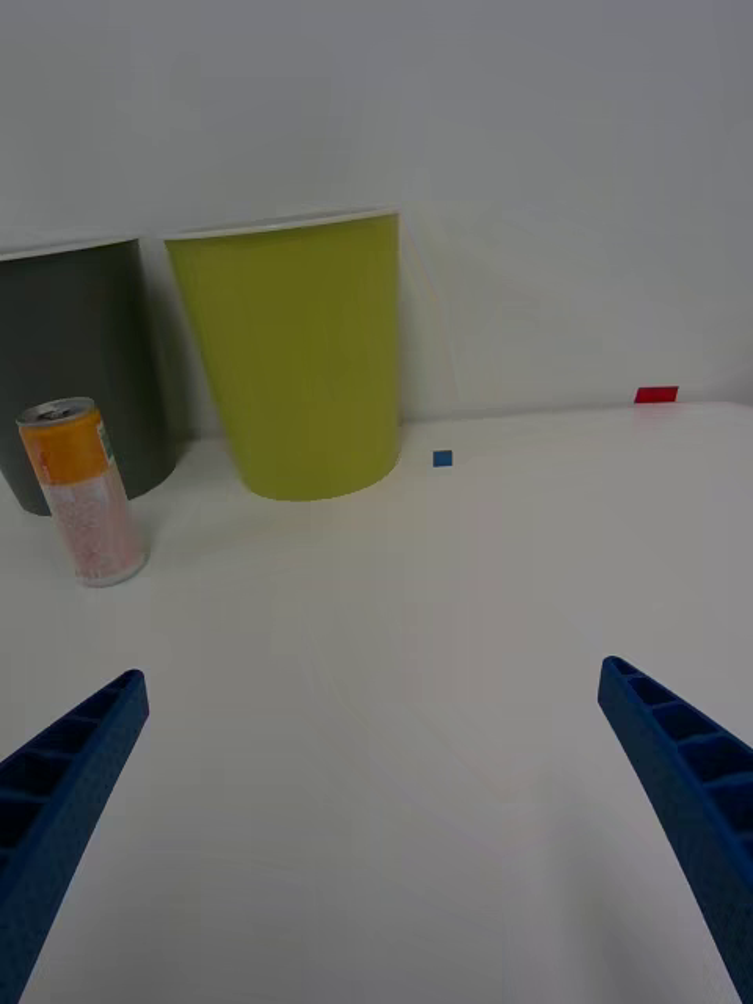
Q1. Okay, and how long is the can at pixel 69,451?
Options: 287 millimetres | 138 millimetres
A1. 138 millimetres

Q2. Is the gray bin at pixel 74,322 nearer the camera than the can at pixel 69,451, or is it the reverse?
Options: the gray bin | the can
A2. the can

